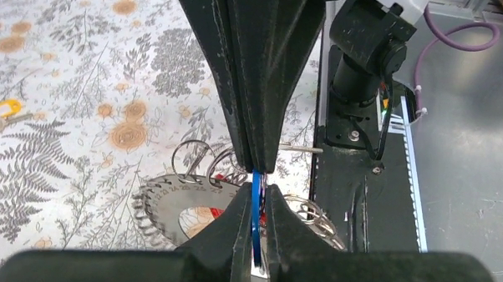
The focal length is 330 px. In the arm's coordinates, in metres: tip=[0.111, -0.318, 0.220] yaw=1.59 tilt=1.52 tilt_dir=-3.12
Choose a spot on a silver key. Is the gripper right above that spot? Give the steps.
Silver key: at (22, 118)
Going straight down, the gripper lands at: (258, 189)
Offset right in the picture ~ -0.294 m
Offset up in the picture ~ 0.204 m
Picture right, in the arm's axes = (cos(yaw), sin(yaw)) = (cos(1.59), sin(1.59)) = (-0.019, 1.000)
Picture up, in the arm's axes = (-sin(yaw), cos(yaw)) = (-1.000, -0.019)
Move = offset right * picture right + offset up * picture up = -0.294 * (-0.019, 1.000) + 0.204 * (-1.000, -0.019) = (-0.198, -0.298) m
New position = tip + move = (0.111, -0.318) + (-0.198, -0.298) = (-0.087, -0.616) m
Length of the move = sqrt((-0.198)**2 + (-0.298)**2) = 0.358 m
Lined up (within 0.02 m)? 0.358 >= 0.02, so no
